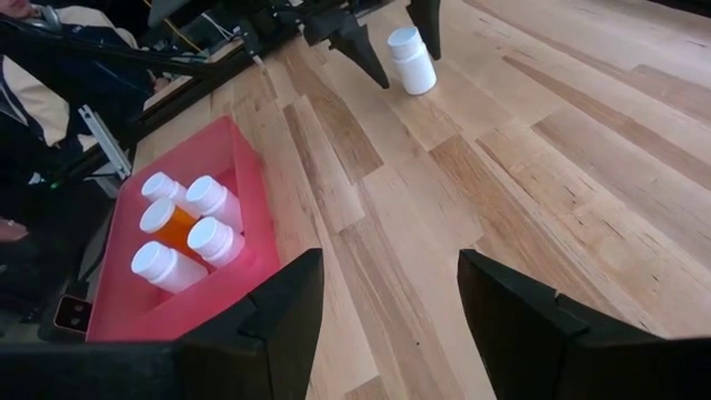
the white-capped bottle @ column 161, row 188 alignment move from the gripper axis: left: 25 centimeters; down: 8 centimeters
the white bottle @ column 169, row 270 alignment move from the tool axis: left: 21 centimeters; down: 14 centimeters
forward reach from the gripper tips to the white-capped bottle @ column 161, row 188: 31 centimeters
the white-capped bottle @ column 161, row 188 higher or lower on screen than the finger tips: higher
